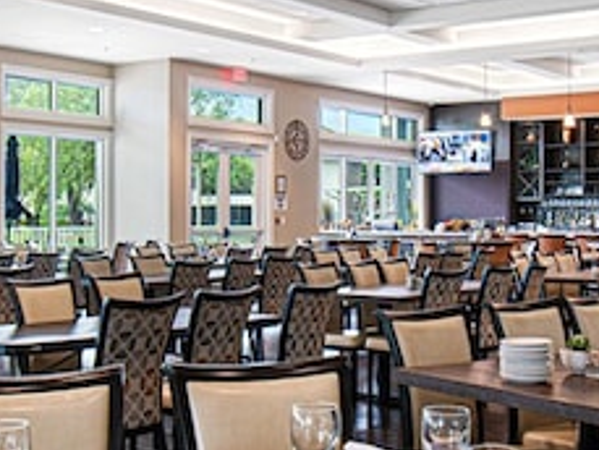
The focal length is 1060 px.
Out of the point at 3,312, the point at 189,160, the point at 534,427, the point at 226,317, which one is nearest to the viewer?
the point at 534,427

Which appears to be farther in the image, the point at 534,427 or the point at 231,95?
the point at 231,95

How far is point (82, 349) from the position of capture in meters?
4.68

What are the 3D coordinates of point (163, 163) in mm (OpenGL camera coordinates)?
(-1812, 818, -14206)

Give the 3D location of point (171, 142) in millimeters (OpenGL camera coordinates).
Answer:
(-1703, 1094, -14168)

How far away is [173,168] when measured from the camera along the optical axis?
14.3m

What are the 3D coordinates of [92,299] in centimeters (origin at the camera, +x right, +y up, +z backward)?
(-128, -46, -661)

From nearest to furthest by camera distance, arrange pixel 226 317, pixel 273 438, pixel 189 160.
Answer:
1. pixel 273 438
2. pixel 226 317
3. pixel 189 160

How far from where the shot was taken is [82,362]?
5.27 metres

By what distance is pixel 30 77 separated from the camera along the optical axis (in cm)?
1378

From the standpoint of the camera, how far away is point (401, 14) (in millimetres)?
11756

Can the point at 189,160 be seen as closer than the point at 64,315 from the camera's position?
No

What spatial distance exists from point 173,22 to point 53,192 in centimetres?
392

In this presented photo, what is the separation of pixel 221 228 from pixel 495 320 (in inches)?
440

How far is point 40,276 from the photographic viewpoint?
778 centimetres

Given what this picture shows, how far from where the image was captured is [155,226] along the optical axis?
14270 millimetres

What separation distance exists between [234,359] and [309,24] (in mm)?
8209

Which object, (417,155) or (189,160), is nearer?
(189,160)

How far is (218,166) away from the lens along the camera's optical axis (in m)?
15.3

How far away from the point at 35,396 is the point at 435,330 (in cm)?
201

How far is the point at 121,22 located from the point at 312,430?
9912 millimetres

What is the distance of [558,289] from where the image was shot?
32.4ft

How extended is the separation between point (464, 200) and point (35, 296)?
560 inches
